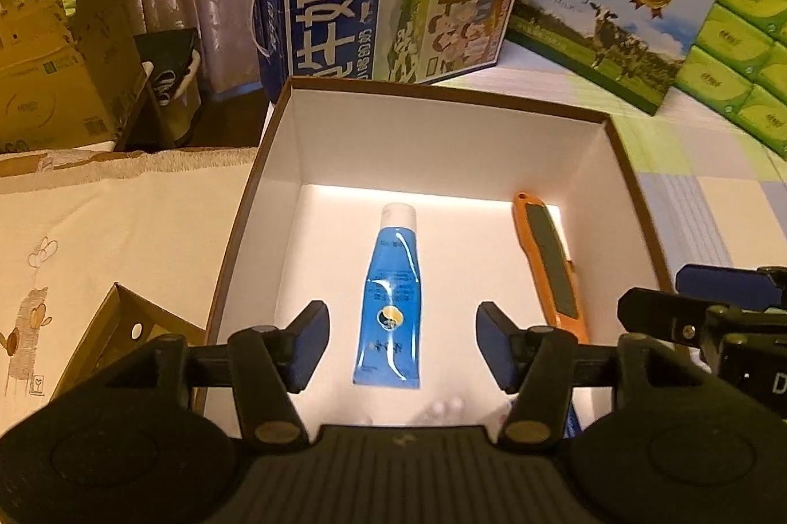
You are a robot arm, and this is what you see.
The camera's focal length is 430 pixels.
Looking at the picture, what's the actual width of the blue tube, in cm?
4.2 cm
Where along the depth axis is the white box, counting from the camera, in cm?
32.6 cm
